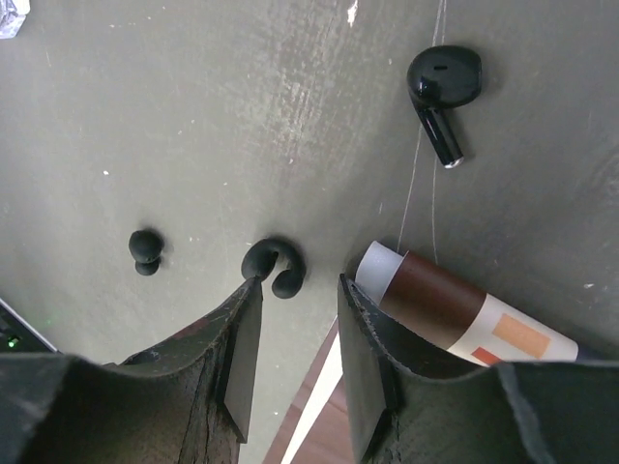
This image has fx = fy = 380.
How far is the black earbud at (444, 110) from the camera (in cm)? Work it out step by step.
Physical span ≈ 3.1 cm
Opposite edges: (444, 45), (444, 165)
Span in the image = 165 - 45 = 120 px
Distance from the camera = focal length × physical span / span in the image = 380 × 3.1 / 120 = 9.8 cm
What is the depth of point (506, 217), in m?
0.109
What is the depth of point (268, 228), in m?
0.160
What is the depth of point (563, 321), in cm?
11.4
